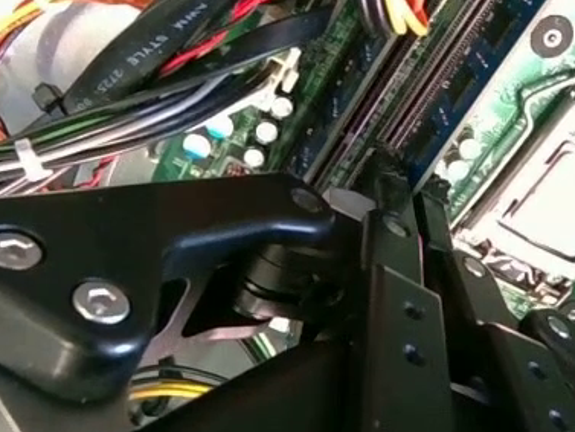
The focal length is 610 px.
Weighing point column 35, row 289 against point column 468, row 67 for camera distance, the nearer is point column 35, row 289.
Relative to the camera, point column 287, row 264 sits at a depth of 11 centimeters.
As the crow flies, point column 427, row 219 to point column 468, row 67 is 4 centimeters.
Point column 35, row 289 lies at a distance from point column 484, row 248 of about 15 centimeters.
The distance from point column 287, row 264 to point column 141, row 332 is 4 centimeters.
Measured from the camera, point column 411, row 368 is 8 centimeters away.
